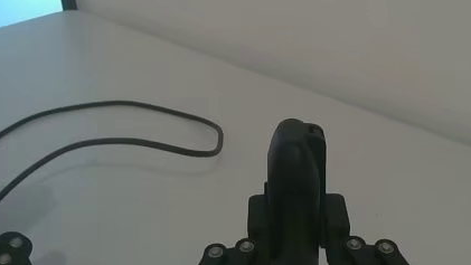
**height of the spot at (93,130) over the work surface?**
About 0mm

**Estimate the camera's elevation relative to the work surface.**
About 253mm

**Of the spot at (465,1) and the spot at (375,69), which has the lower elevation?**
The spot at (375,69)

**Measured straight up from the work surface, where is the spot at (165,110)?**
About 0mm

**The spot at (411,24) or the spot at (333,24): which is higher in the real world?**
The spot at (411,24)

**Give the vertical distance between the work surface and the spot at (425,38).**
About 93mm

